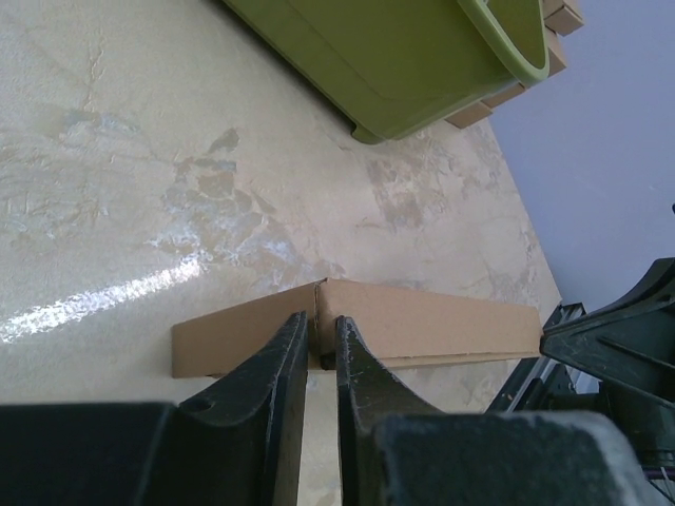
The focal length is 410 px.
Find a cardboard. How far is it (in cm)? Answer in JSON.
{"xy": [411, 327], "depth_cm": 17.7}
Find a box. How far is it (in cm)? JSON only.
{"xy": [563, 18], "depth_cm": 46.1}
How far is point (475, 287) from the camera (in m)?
0.502
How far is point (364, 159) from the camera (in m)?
0.417
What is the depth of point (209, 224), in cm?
27.5
